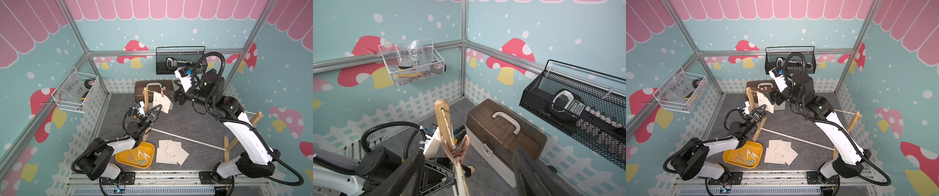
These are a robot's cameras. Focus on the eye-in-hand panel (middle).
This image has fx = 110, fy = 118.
The remaining forward travel before the fingers are even with the peg at x=458, y=156 is 5.1 centimeters.
I need to move sideways to line up with the brown-lidded toolbox at x=499, y=128, and the move is 13.4 centimeters right.
Along where the gripper points, the separation between its tips and the brown-lidded toolbox at x=499, y=128 is 29.5 centimeters.
The lateral move that lines the hand up with the peg at x=458, y=156 is 1.5 centimeters left.
